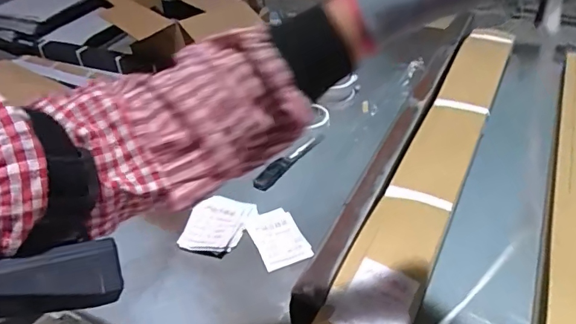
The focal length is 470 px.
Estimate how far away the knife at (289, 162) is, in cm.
92.4
